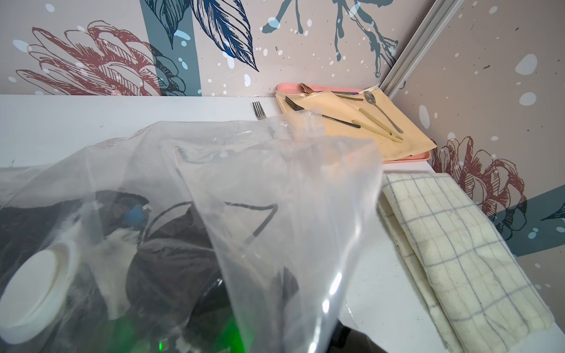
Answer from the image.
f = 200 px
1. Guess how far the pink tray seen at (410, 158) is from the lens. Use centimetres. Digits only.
50.8
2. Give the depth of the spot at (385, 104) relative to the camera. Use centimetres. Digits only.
61.0
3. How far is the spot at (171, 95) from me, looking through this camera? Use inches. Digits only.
18.5
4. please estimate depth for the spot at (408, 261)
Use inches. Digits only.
13.4
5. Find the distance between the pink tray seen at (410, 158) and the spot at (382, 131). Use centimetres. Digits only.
9.4
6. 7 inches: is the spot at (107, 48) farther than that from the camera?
Yes.
